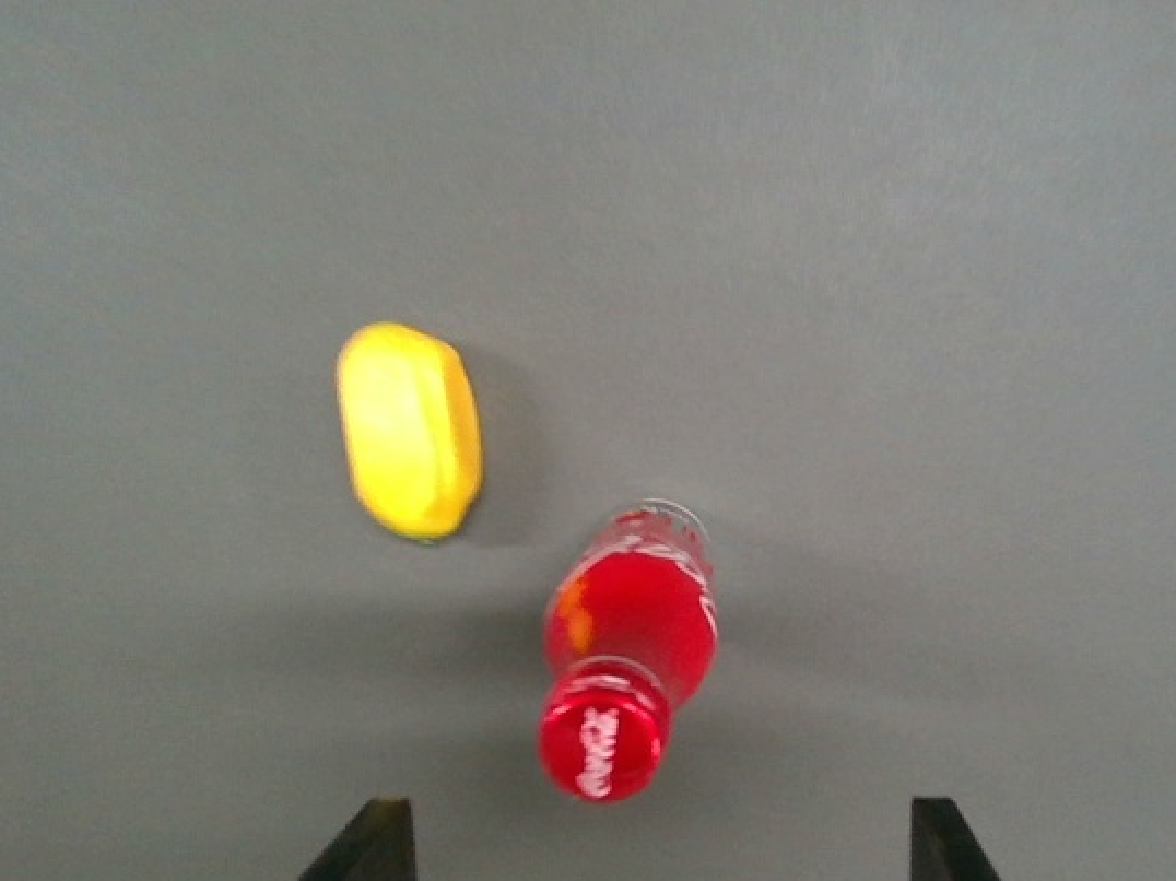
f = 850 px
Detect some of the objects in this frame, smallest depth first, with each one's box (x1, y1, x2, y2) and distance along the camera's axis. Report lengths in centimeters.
1. red plastic bottle: [540, 501, 717, 802], 16.9 cm
2. yellow plastic object: [337, 321, 483, 540], 29.6 cm

